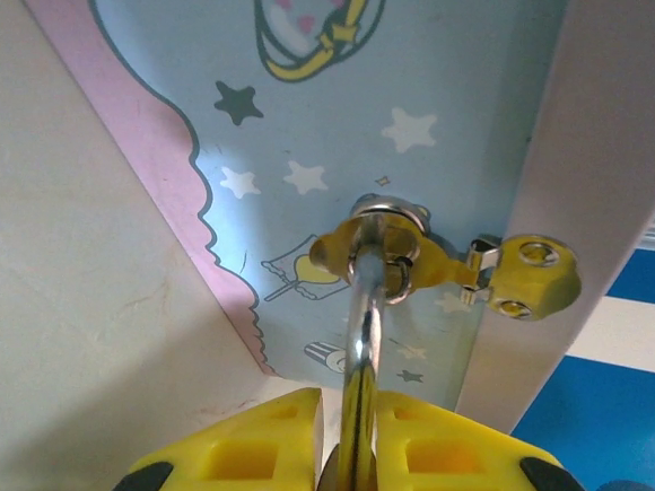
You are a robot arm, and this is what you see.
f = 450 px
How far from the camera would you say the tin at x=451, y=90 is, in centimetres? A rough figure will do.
That's 5 centimetres.
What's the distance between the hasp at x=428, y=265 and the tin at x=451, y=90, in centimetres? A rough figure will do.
approx 3 centimetres
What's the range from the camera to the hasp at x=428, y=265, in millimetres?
Estimated at 66 millimetres.
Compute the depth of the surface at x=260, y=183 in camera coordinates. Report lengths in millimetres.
It's roughly 66 millimetres from the lens.
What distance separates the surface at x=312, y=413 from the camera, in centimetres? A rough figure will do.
The surface at x=312, y=413 sits about 8 centimetres away.
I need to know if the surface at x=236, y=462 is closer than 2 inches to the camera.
No
